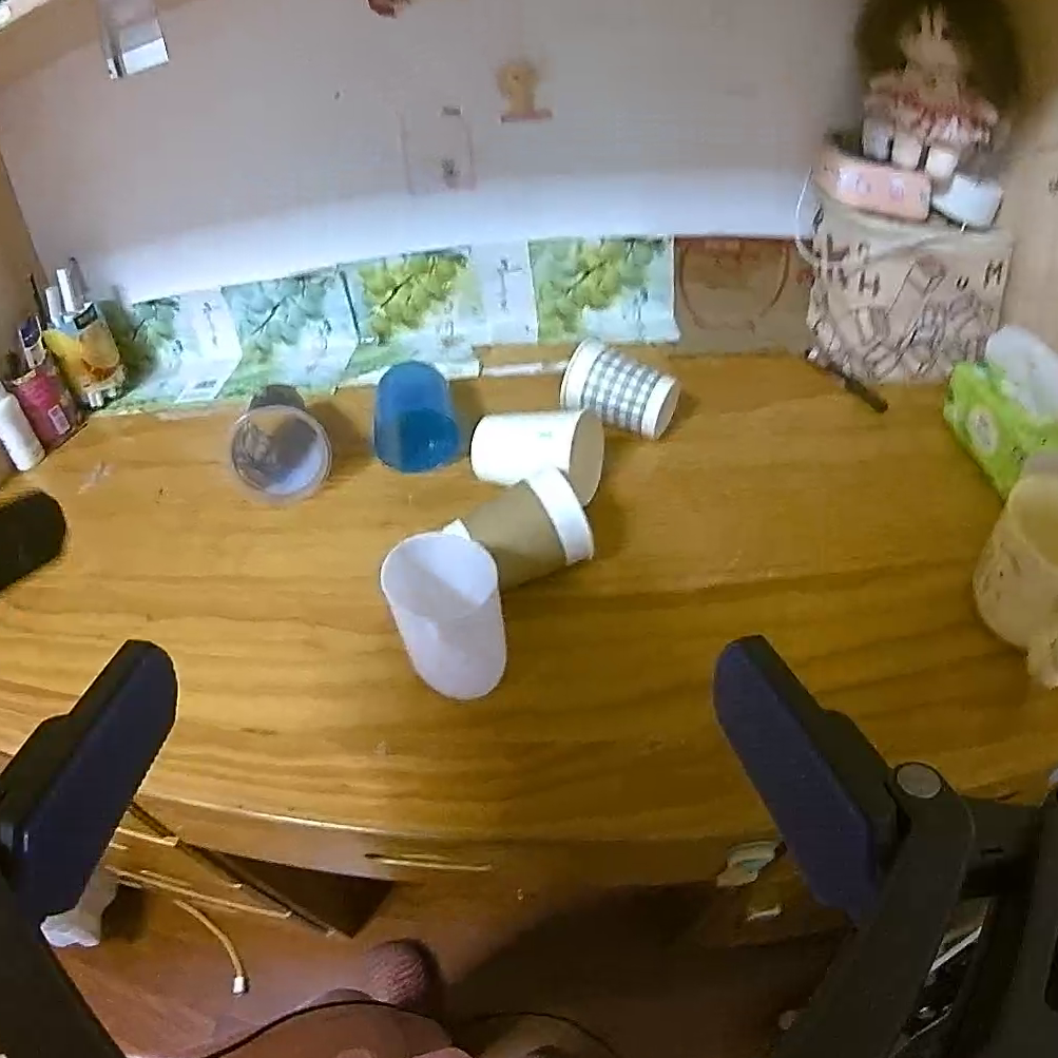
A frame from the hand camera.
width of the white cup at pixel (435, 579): 57 mm
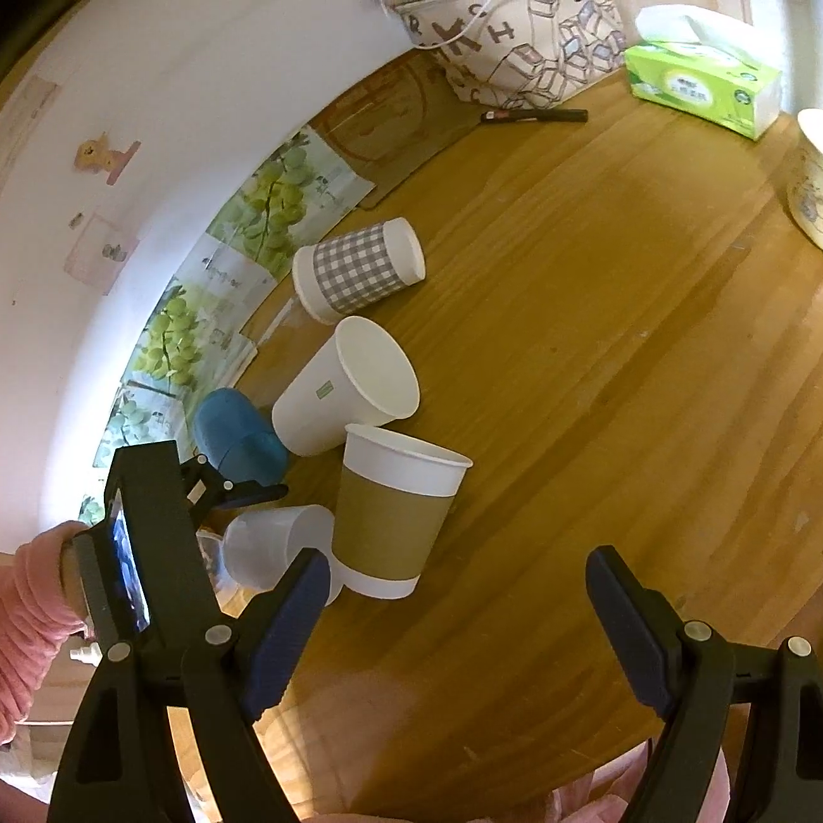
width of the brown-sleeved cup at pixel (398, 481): 56 mm
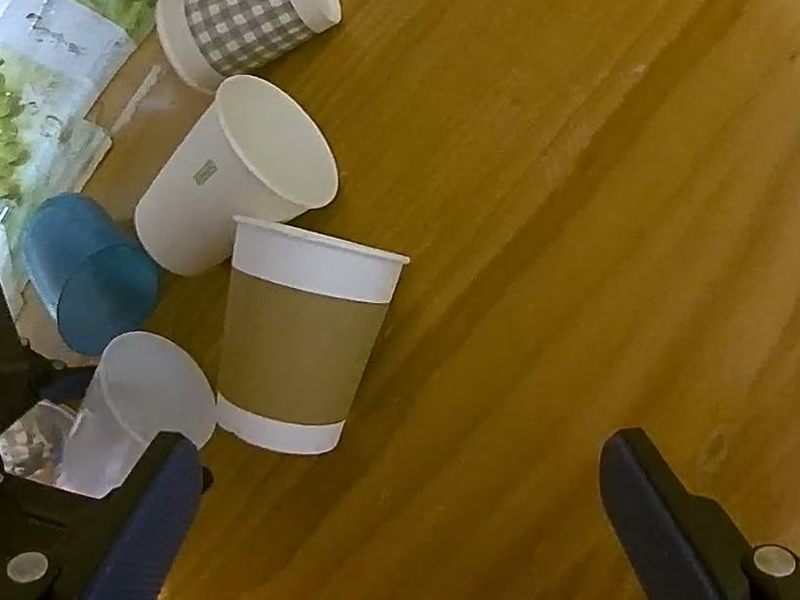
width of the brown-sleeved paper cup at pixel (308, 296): 57 mm
